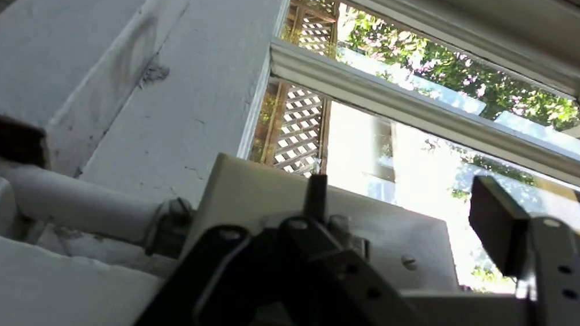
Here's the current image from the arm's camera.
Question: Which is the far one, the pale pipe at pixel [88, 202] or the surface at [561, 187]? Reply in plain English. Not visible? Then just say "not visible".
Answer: Between the pale pipe at pixel [88, 202] and the surface at [561, 187], the more distant from the lens is the surface at [561, 187].

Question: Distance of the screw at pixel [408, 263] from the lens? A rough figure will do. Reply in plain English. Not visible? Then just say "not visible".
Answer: The distance from the camera to the screw at pixel [408, 263] is 17 centimeters.

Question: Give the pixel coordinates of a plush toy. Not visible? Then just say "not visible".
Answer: not visible

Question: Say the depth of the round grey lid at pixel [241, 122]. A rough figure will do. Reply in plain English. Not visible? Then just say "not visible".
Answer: not visible

